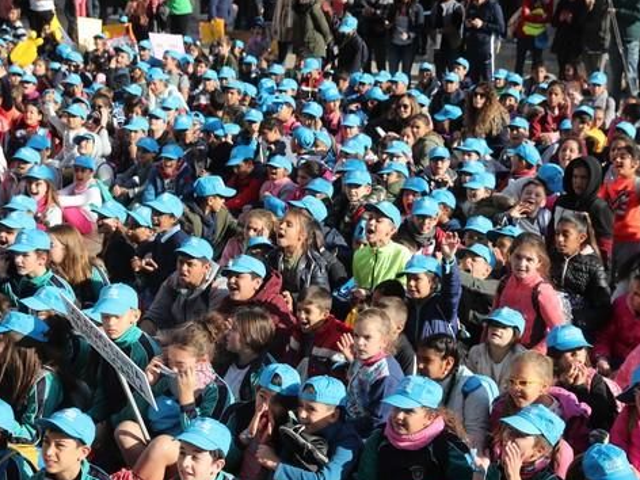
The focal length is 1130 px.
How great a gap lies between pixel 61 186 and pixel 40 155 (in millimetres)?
669

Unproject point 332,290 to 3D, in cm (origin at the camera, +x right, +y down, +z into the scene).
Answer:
(8, 32, 708)

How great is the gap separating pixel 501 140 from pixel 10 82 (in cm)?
544

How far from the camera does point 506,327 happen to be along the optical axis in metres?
5.57

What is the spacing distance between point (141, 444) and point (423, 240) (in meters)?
2.64

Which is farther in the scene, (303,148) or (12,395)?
(303,148)

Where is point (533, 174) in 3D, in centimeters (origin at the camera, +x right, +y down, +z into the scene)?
(171, -53, 899)

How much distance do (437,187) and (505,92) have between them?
3.40m

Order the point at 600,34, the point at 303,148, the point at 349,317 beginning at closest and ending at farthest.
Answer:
1. the point at 349,317
2. the point at 303,148
3. the point at 600,34

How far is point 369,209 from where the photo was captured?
22.6ft

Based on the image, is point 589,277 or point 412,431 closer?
point 412,431

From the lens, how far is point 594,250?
6.80 metres

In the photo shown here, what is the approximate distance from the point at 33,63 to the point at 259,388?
11.2 meters

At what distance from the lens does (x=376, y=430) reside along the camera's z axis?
480 centimetres

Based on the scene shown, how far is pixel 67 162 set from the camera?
10.2 metres

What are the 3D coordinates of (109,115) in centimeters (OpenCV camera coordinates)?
(-213, -125, 1145)

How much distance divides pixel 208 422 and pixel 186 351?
93cm

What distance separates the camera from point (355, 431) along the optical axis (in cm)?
487

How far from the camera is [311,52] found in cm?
1508

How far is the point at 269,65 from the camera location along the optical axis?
15063 millimetres

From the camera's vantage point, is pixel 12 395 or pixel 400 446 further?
pixel 12 395

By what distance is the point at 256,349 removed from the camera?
5.75 metres

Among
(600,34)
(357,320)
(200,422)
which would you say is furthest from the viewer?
(600,34)
